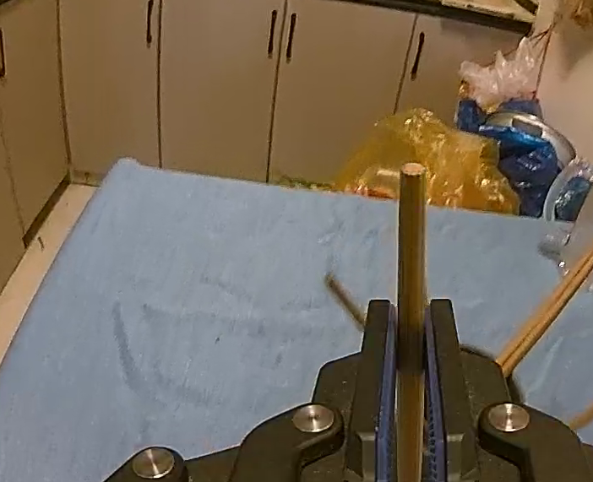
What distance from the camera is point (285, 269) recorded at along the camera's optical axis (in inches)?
20.94

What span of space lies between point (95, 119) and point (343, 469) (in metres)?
1.750

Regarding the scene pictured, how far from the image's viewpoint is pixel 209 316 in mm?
474

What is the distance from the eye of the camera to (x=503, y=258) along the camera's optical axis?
1.899 ft

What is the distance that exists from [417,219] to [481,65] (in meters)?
1.478

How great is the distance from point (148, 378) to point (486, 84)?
112.4 centimetres

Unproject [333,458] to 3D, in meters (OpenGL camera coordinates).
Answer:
(0.004, -0.033, -0.074)

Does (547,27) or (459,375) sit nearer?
(459,375)

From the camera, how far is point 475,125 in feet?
3.501

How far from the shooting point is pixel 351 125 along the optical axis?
156.5 cm

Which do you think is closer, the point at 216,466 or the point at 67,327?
the point at 216,466

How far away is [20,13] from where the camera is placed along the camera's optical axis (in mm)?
1176

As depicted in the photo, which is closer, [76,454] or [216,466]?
[216,466]

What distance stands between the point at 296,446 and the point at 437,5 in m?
1.451

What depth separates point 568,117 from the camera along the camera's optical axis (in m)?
1.072

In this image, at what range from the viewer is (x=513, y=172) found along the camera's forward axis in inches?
37.54

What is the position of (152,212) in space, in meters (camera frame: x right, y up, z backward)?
(-0.165, 0.029, -0.577)

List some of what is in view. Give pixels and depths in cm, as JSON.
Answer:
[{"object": "wooden chopstick", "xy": [413, 243], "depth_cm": 10.1}, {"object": "blue cloth", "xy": [179, 317], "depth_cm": 46.8}]
